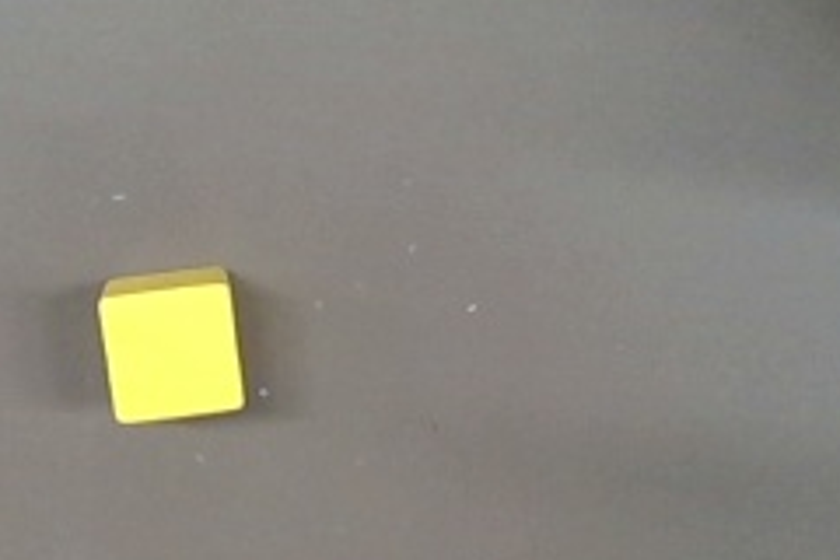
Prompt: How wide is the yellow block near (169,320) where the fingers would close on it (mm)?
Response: 49mm

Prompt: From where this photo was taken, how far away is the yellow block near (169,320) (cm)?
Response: I'd say 50.8cm.

